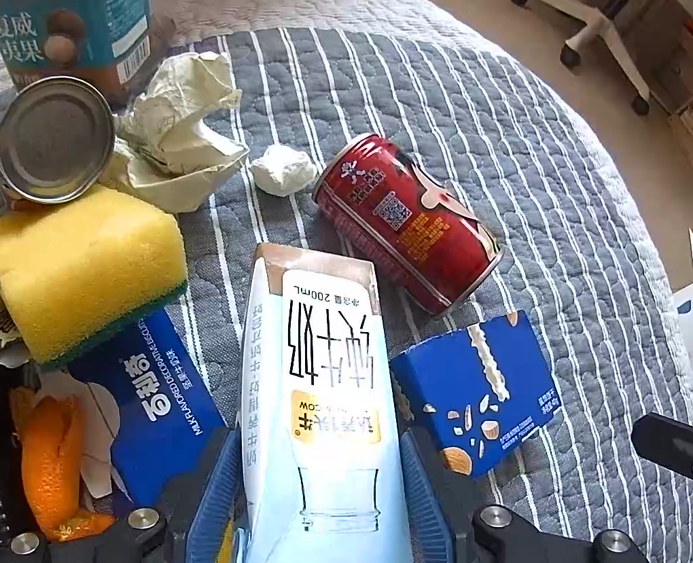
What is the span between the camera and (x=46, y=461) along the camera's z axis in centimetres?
11.6

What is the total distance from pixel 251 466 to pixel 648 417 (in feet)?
0.49

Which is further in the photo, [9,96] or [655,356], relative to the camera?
[655,356]

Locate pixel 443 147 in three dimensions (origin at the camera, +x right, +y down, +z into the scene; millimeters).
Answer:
(64, -89, 261)

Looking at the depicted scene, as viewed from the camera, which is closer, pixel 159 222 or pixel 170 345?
pixel 159 222

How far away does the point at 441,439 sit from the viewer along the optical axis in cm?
14.2

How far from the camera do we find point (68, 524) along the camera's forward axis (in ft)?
0.36

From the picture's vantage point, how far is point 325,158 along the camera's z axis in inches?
9.15

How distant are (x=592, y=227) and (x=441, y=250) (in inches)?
7.23

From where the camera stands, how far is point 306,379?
0.12 metres

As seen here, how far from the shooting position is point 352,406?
0.398ft

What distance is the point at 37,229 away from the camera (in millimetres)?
115

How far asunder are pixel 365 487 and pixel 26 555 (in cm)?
8.9

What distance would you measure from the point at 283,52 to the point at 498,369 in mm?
232

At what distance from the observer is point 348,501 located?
10.4 cm

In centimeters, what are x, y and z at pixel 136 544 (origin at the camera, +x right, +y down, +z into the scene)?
(-3.9, 4.7, 5.8)

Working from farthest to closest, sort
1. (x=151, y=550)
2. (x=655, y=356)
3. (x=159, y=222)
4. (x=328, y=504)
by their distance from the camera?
(x=655, y=356)
(x=159, y=222)
(x=328, y=504)
(x=151, y=550)

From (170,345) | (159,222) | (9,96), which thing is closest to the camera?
(159,222)

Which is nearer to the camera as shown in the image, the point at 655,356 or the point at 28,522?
the point at 28,522

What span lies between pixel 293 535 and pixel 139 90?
248 millimetres

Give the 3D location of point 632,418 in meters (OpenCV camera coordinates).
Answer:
(0.202, 0.088, 0.230)

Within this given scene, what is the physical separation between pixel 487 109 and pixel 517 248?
0.12m

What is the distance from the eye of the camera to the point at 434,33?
314 mm
